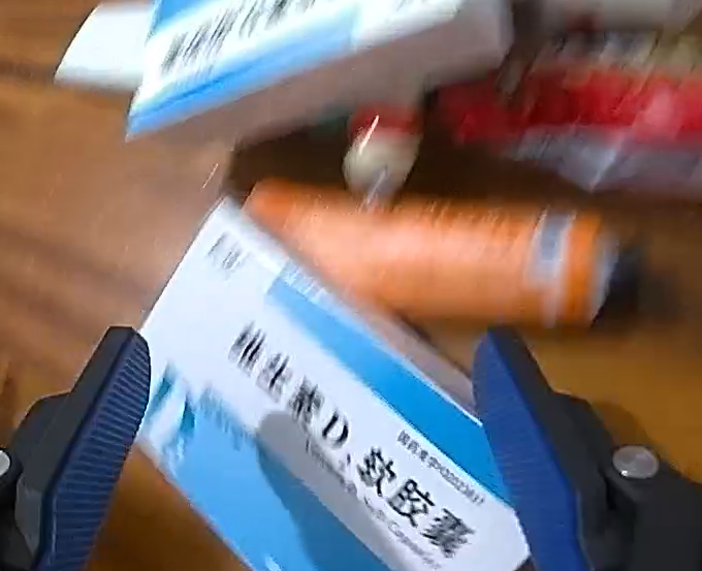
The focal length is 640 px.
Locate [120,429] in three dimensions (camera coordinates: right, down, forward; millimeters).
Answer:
(-40, 27, 106)

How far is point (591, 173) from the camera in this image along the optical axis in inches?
6.03

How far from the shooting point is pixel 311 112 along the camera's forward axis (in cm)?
16.2

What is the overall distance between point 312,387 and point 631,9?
5.10 inches

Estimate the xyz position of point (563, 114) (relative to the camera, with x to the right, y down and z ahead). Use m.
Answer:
(0.055, -0.042, 0.152)

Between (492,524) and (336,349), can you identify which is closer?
(492,524)

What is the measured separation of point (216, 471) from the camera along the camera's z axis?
15.4 centimetres

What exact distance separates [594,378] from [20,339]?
197 mm

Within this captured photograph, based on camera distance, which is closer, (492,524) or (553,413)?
(553,413)

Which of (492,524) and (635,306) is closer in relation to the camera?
(492,524)

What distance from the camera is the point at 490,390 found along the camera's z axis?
11.6cm

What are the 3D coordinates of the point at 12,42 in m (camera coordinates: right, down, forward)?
(-0.181, -0.124, 0.286)

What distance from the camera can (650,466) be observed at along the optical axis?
8.3 cm

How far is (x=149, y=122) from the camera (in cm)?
17.4

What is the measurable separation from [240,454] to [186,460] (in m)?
0.02

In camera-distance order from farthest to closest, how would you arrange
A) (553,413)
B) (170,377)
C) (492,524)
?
(170,377), (492,524), (553,413)

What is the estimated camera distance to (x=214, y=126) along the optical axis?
172 millimetres

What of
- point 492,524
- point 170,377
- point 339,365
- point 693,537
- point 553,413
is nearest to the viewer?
point 693,537

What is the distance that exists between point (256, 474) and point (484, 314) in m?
0.07

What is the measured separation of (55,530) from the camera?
0.07 metres

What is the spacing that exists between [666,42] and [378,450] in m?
0.13

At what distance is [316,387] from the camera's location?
0.14 metres

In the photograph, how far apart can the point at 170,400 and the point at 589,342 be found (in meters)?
0.11
